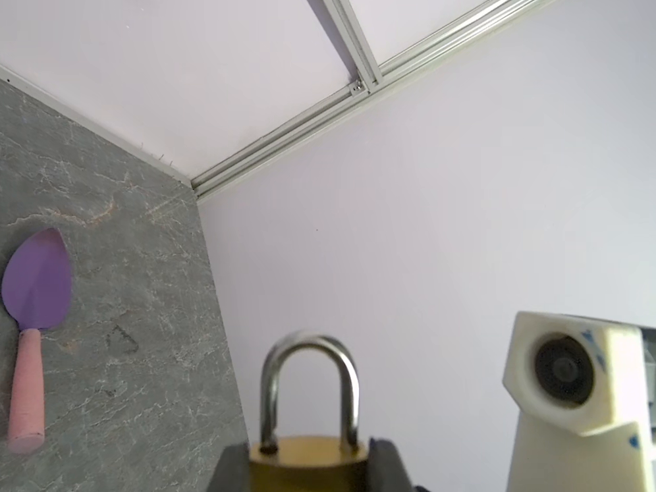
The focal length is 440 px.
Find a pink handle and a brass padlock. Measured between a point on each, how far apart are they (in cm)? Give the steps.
Pink handle: pixel (25, 435), depth ≈ 34.4 cm
Brass padlock: pixel (306, 471), depth ≈ 8.1 cm
Offset across the image ≈ 24.3 cm
Depth offset = 34.4 - 8.1 = 26.3 cm
Total distance = √(offset across the image² + depth offset²) = √(24.3² + 26.3²) = 35.8 cm
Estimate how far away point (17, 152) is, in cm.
50.4
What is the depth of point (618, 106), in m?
0.652
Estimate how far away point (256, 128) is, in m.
0.833
